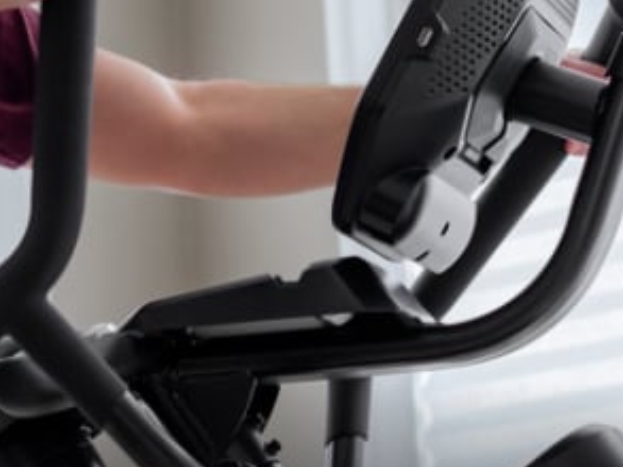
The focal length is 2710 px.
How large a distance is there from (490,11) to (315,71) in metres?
2.58

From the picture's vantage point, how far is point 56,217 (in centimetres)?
140

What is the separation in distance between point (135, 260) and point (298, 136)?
2.15 meters

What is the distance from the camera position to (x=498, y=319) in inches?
57.4

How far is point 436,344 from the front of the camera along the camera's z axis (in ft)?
4.83

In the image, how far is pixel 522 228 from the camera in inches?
148

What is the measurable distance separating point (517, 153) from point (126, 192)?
2.59 meters

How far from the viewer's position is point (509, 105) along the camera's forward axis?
1.50m

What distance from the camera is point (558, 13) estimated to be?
5.00ft

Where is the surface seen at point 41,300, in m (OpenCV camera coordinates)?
(-0.14, 0.04, 1.42)

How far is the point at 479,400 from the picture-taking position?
3.86m

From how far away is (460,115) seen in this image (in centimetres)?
146

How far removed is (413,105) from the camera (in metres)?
1.44

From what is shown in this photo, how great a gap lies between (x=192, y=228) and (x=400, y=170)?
2858 millimetres

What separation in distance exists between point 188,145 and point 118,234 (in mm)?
2097

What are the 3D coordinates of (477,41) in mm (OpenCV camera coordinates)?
(88, -103, 1458)

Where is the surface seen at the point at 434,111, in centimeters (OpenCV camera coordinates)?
(7, -7, 145)

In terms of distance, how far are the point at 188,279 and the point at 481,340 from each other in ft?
9.33
